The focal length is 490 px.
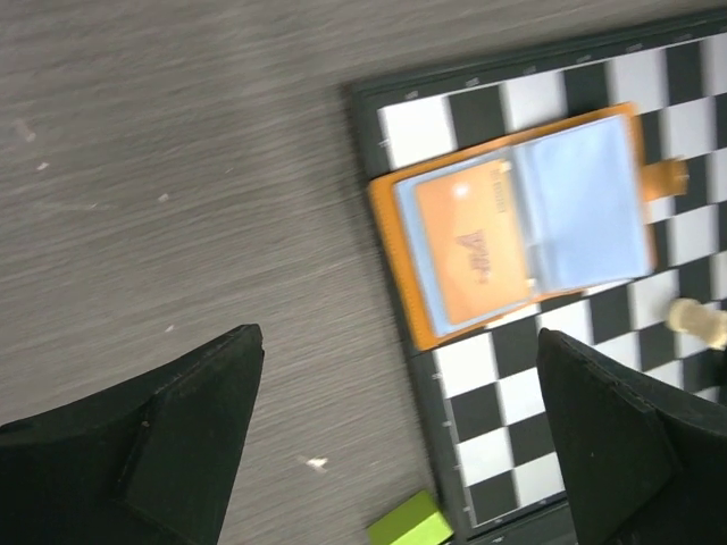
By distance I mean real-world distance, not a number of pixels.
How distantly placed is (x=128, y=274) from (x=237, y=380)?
0.18 meters

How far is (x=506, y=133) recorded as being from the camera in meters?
0.28

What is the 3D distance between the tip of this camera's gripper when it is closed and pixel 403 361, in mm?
177

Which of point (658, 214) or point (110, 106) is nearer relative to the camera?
point (110, 106)

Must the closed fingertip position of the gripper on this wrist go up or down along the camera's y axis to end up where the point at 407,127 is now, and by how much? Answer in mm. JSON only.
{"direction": "up", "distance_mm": 97}

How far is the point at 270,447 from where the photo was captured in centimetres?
31.6

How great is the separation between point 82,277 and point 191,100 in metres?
0.11

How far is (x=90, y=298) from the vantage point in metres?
0.28

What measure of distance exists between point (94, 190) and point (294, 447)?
19.0cm

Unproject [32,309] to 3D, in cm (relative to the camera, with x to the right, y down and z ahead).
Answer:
(-17.3, 1.9, 27.1)

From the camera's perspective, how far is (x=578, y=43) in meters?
0.27

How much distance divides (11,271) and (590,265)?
314 mm

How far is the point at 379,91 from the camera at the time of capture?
0.853 feet

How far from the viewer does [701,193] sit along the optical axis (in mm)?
311

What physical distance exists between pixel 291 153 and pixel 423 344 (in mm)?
132

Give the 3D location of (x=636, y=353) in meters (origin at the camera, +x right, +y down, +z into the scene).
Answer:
(0.194, 0.058, 0.331)

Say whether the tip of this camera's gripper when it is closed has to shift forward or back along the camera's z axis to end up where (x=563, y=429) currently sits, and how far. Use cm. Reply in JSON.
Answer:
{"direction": "back", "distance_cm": 2.9}

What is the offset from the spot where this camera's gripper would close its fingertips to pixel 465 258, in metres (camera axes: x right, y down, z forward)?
(0.049, -0.027, 0.130)

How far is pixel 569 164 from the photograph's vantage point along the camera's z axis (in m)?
0.27

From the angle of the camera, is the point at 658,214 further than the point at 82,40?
Yes

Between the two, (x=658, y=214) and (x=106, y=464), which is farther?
(x=658, y=214)

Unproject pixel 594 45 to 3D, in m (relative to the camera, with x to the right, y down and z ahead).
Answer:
(0.136, -0.133, 0.276)

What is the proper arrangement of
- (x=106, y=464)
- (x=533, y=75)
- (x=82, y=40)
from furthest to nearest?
(x=533, y=75), (x=82, y=40), (x=106, y=464)

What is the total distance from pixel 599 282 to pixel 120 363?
0.28m

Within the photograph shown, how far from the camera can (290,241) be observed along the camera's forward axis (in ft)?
0.95

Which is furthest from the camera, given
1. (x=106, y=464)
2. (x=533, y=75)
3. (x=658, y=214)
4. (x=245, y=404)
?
(x=658, y=214)

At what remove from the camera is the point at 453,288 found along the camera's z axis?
0.924 ft
